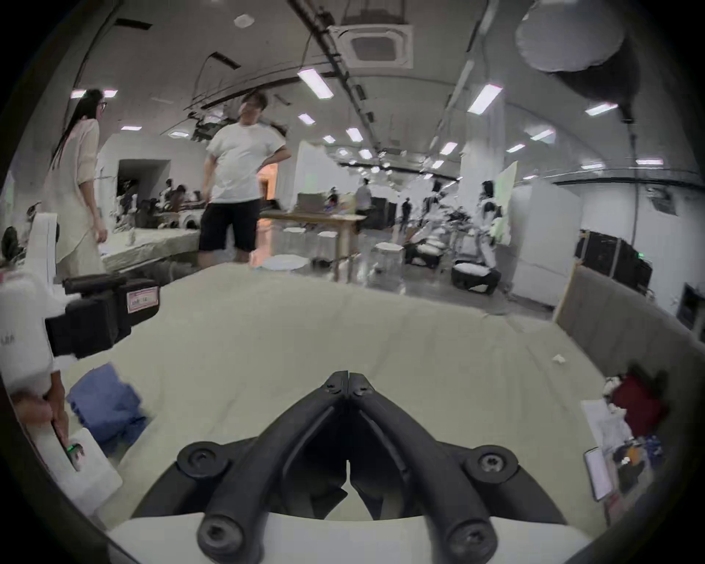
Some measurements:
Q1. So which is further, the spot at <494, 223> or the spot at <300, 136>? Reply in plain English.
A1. The spot at <300, 136> is farther.

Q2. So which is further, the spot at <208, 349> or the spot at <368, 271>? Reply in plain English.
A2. The spot at <368, 271> is farther.

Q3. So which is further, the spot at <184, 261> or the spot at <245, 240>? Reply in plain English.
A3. The spot at <184, 261> is farther.

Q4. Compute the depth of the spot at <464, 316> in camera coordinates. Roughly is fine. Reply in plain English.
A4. The depth is 0.8 metres.

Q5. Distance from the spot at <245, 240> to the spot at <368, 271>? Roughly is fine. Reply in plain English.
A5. That's roughly 1.8 metres.

